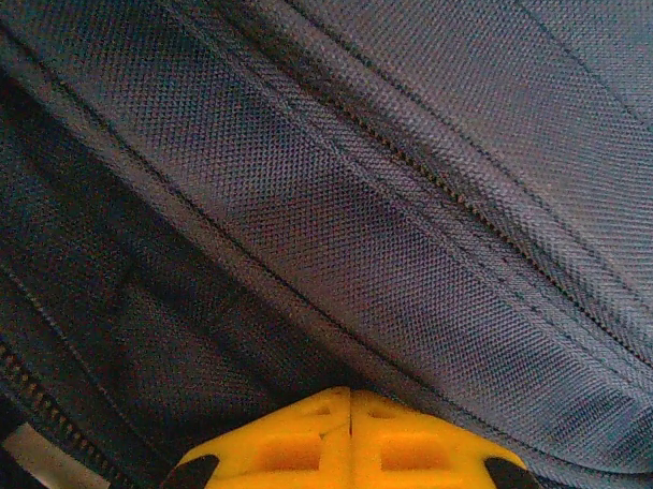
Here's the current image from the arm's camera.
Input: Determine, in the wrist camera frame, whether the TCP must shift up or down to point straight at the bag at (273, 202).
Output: Up.
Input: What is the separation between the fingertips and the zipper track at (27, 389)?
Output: 6.3 cm.
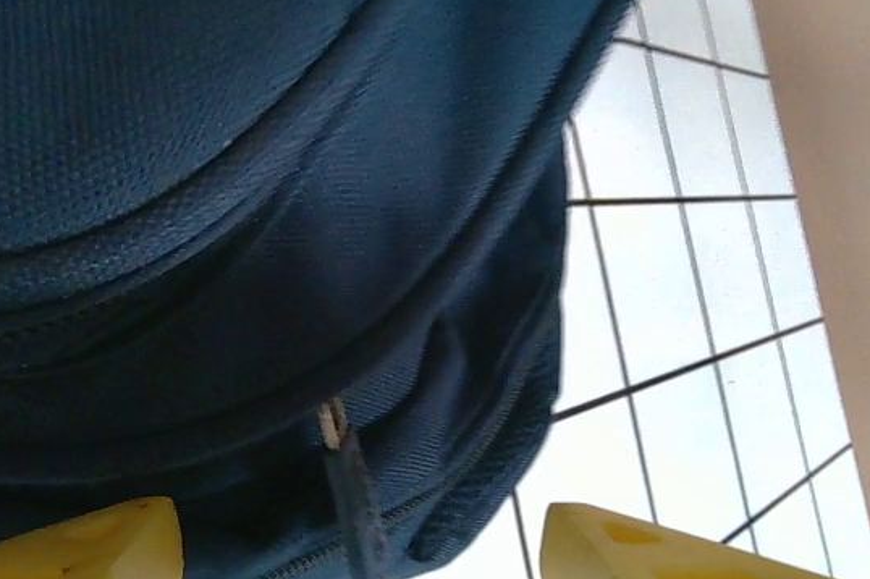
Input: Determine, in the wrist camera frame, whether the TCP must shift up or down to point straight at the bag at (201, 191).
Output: Up.
